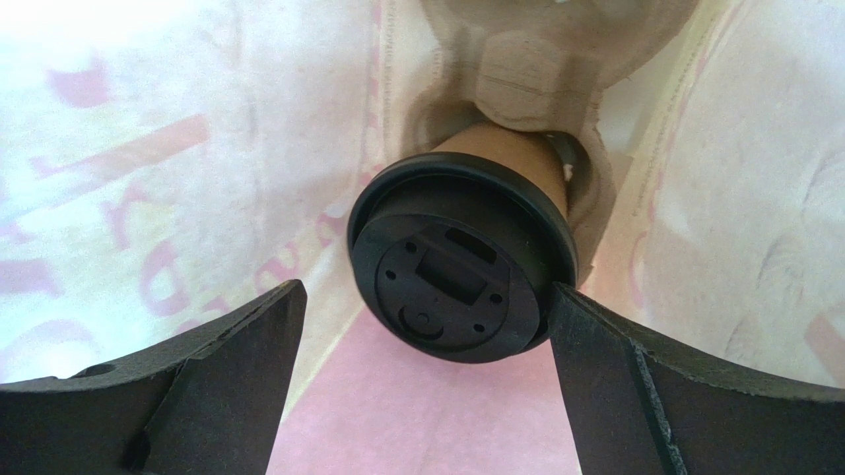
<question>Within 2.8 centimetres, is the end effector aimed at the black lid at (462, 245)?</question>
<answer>yep</answer>
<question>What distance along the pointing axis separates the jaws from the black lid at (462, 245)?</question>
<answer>0.5 inches</answer>
